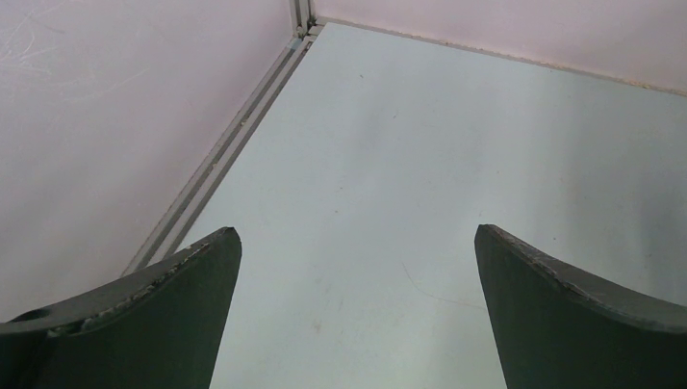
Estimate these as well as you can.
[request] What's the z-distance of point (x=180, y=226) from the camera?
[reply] about 50.0 centimetres
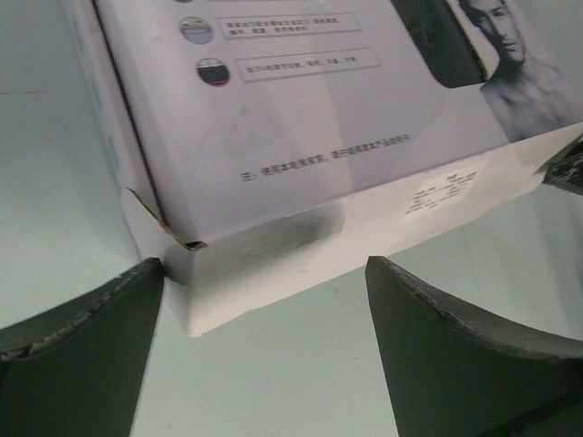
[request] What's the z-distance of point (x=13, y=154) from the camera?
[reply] about 18.7 centimetres
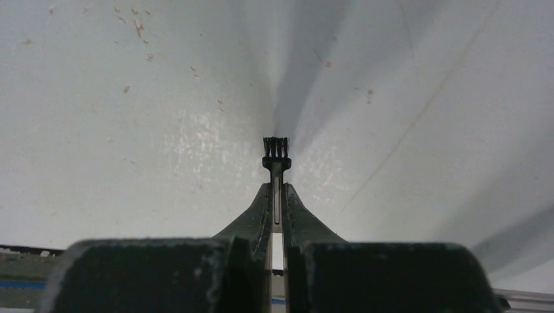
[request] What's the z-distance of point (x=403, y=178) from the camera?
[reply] about 17.1 centimetres
